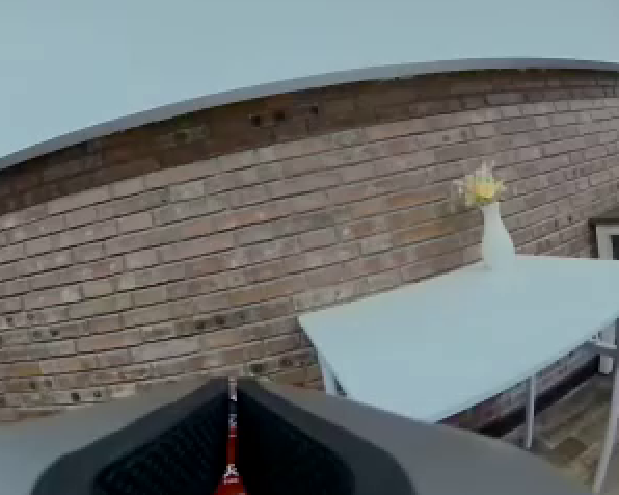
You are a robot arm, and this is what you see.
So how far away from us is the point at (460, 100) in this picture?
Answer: About 110.7 centimeters.
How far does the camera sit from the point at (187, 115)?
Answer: About 89.6 centimeters.
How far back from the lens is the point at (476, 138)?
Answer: About 112.2 centimeters.
